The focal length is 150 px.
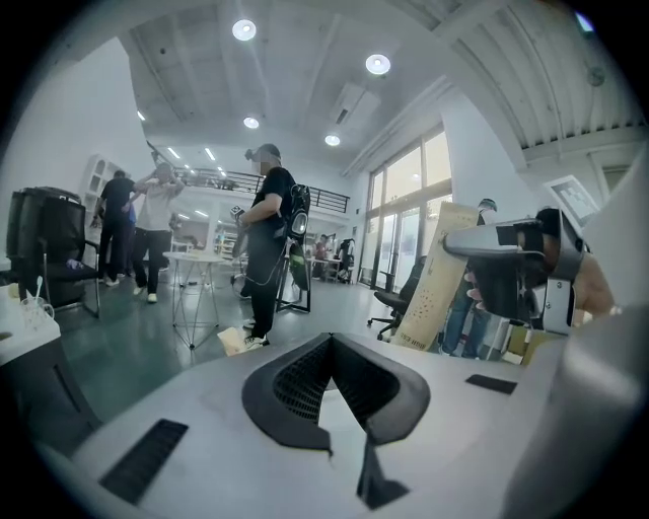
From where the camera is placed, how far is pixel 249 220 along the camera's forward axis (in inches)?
33.94

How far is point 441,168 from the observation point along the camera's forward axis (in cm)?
263.4

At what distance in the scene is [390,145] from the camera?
388.7 cm

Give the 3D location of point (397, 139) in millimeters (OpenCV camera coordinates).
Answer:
(1988, -3526, 3580)

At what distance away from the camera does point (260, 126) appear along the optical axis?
14.210 ft

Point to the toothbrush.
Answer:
[438,284]

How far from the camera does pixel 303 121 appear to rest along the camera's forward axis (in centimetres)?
413.1

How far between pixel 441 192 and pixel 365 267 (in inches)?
127.10

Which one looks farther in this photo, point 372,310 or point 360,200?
point 360,200

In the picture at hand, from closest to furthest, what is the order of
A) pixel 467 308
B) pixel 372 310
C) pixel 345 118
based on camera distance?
pixel 467 308
pixel 372 310
pixel 345 118

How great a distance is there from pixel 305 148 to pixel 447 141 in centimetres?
500.7

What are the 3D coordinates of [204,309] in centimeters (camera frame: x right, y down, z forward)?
(-144.6, 58.0, 145.4)

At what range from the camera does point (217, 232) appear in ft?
15.74

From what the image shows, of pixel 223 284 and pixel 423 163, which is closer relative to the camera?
pixel 223 284

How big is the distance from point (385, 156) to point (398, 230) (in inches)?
108.26

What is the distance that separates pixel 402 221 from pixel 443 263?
4203 millimetres

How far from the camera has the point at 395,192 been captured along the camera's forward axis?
13.449 feet

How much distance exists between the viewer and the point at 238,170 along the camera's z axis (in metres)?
5.21
